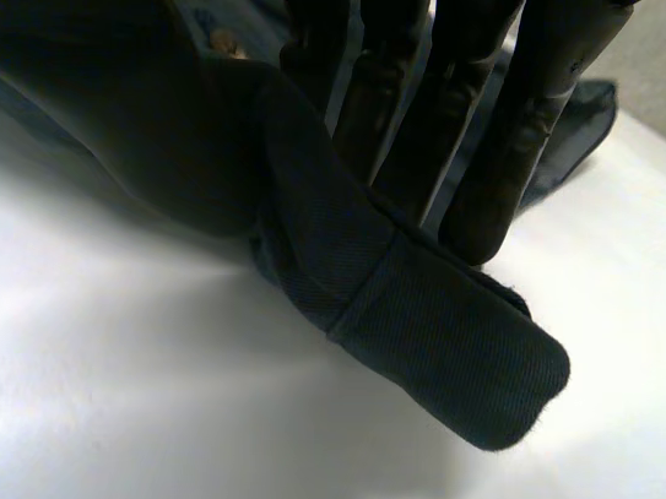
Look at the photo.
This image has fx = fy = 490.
Question: How far from the camera would you say point <564, 327> is? (in cm)
Answer: 19.5

Question: How far from the camera would you say point <580, 350> is? (in cm)
Answer: 18.7

Question: How far from the camera would you say point <277, 459> is? (in cm)
Answer: 11.1

Question: How far from the camera would you say point <422, 486> is? (in cm)
Answer: 11.8

Question: How far from the camera would you say point <596, 491> is? (in cm)
Answer: 13.7

Question: How far from the camera would you say point <306, 484> is? (in cm)
Answer: 10.9

Question: Guess how far point <558, 190> is from the lens. (in cm)
Answer: 30.4

Question: Measure the straight-line distance from point <558, 190> to point <564, 327>. (in cm)
Answer: 13.7

